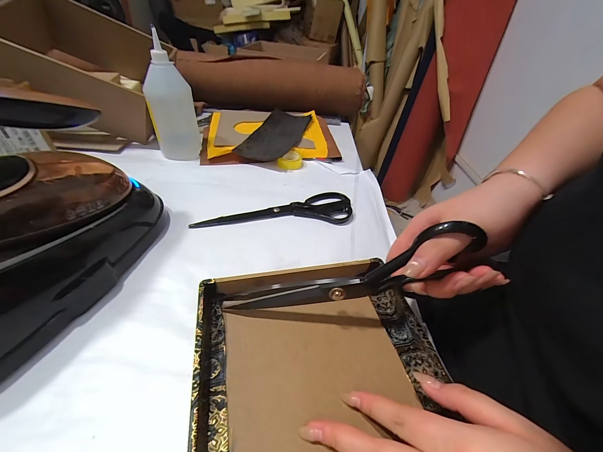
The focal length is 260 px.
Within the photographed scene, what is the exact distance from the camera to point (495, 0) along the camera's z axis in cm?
105.1

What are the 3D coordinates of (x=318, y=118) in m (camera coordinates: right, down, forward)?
(0.044, -0.278, 0.681)

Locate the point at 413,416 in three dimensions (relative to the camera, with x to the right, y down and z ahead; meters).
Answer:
(0.078, 0.133, 0.183)

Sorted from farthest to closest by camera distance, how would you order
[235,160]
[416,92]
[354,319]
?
[416,92], [235,160], [354,319]

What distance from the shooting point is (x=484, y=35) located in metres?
1.095

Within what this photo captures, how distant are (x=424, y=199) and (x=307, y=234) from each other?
150.6 centimetres

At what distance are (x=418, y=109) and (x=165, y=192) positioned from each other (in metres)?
1.412

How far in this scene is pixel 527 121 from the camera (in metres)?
1.318

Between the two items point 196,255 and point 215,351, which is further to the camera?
point 196,255

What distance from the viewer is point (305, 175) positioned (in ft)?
1.677

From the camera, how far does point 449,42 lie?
1090 mm

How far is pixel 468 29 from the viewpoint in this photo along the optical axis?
3.530 ft

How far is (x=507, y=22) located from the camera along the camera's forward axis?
1091 mm

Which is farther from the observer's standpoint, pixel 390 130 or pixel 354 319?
pixel 390 130

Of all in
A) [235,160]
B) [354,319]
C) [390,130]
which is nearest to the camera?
[354,319]

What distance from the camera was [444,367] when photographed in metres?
0.228

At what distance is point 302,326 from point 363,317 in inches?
2.69

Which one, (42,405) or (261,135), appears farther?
(261,135)

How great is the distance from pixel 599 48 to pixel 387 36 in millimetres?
1099

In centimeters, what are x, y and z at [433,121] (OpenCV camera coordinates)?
(72.9, -58.0, 145.8)

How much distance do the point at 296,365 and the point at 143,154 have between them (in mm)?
482

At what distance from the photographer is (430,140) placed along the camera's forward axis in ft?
5.028
